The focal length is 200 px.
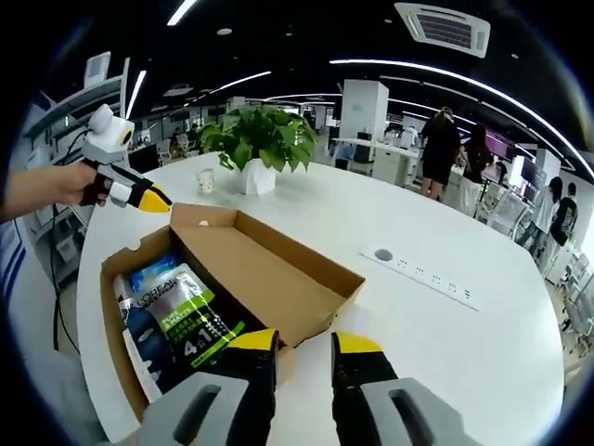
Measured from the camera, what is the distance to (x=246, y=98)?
548.0cm

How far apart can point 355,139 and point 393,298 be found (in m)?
4.049

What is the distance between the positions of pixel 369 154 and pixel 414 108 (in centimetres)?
309.8

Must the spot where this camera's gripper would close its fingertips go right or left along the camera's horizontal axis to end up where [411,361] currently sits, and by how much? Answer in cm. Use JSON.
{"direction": "right", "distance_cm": 13.5}

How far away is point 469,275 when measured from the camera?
1.121ft

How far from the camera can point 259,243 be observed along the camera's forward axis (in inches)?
14.48

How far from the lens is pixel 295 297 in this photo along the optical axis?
232 millimetres

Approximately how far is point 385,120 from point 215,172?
222.73 inches

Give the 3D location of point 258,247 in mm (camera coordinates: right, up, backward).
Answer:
(-83, -14, -352)

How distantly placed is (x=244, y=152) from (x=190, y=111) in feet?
22.305

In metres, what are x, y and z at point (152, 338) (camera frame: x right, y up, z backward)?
(-0.158, -0.103, -0.140)

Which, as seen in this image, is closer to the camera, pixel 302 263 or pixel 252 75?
pixel 302 263

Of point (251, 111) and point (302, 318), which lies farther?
point (251, 111)

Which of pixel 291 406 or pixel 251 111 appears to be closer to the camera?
pixel 291 406

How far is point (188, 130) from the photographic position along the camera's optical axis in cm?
478.3

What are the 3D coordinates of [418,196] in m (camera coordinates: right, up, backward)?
(0.519, 0.198, -0.773)

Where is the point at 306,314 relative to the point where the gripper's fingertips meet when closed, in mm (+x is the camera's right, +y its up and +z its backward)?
(-8, -26, -76)

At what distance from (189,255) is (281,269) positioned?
0.139 metres

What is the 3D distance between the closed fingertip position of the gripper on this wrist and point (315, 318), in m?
0.077

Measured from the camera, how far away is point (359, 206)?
1.979 ft

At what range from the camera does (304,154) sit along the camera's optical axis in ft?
1.773

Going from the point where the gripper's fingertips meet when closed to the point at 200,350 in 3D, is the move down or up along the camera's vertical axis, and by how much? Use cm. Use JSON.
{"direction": "down", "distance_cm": 5.0}

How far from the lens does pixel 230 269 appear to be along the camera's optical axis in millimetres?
233

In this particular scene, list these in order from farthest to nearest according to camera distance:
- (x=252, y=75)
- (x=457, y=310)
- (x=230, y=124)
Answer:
(x=252, y=75)
(x=230, y=124)
(x=457, y=310)

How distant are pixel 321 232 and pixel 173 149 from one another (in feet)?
18.434

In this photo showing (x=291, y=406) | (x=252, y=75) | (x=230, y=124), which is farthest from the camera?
(x=252, y=75)

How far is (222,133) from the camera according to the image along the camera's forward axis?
488mm
